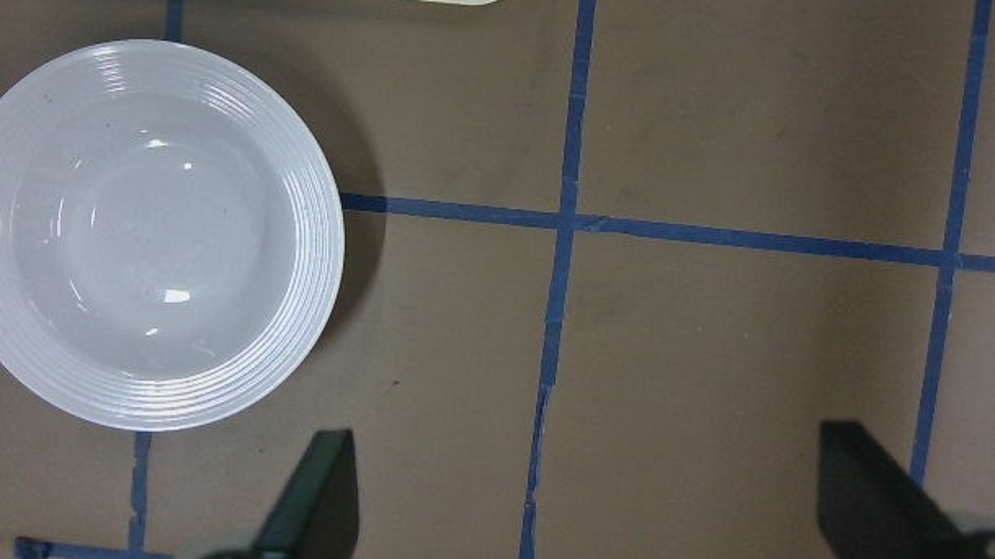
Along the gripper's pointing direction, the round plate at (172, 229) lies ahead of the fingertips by 0.296 metres.
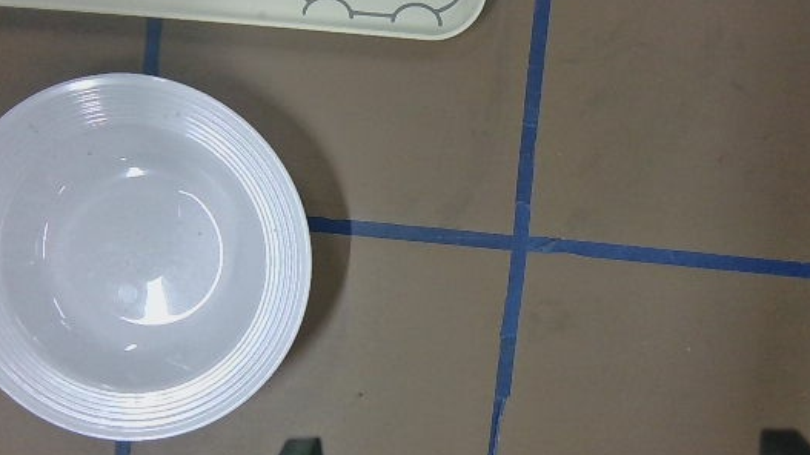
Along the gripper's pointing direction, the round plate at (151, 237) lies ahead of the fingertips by 0.298 metres.
